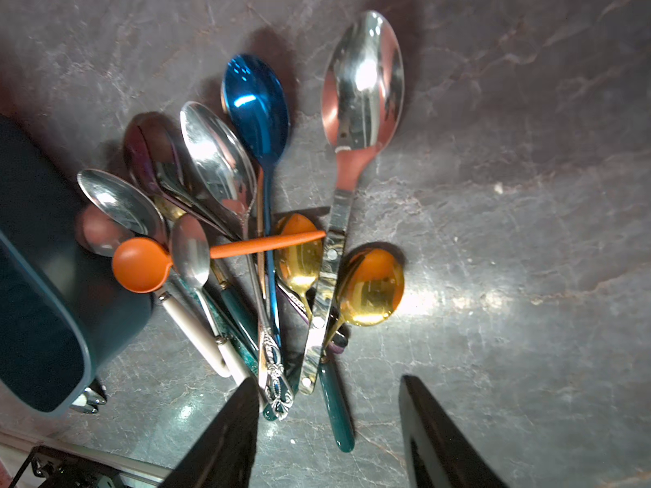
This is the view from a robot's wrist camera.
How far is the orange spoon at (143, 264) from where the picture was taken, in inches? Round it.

The depth is 8 in.

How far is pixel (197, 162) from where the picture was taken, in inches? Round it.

The depth is 7 in.

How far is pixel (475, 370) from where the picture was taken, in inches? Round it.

The depth is 7 in.

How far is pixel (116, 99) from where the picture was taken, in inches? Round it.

The depth is 8 in.

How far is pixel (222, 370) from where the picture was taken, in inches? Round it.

The depth is 9 in.

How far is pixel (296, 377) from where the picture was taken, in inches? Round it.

The depth is 8 in.

